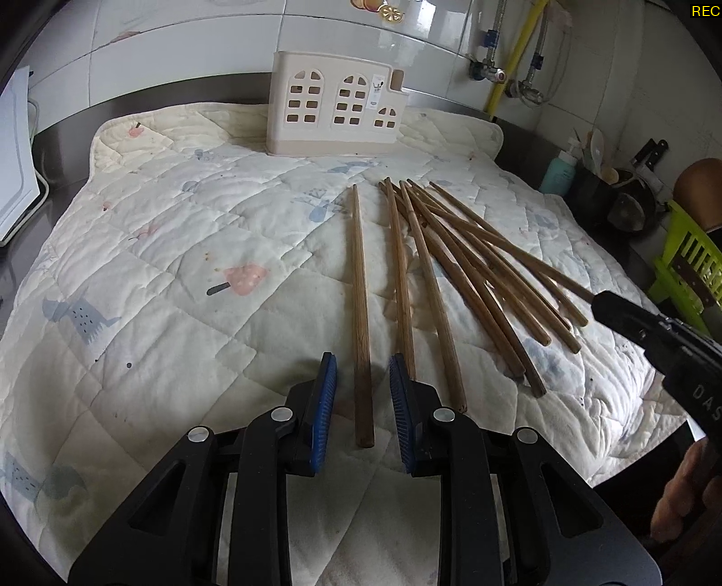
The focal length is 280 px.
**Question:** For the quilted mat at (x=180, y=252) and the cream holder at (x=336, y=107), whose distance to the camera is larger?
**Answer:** The cream holder

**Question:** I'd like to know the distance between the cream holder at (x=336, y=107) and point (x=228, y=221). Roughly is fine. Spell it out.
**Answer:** Two hundred nineteen millimetres

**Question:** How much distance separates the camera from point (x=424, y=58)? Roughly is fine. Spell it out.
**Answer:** Three hundred sixty-nine millimetres

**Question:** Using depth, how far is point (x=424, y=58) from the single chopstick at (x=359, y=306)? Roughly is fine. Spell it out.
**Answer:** Five hundred one millimetres

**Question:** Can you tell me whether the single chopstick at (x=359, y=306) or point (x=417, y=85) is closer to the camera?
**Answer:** The single chopstick at (x=359, y=306)

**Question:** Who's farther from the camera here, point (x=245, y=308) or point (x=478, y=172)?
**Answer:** Point (x=478, y=172)

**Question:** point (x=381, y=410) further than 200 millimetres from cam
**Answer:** No

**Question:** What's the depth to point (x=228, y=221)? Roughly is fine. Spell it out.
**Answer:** One hundred ninety-four millimetres

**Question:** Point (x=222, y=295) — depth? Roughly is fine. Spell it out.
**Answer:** One hundred forty-two millimetres

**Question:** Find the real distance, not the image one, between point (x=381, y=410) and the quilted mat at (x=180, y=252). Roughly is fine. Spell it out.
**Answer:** One hundred sixty-one millimetres

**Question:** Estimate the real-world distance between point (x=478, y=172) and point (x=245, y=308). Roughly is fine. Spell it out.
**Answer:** Four hundred fifty-eight millimetres

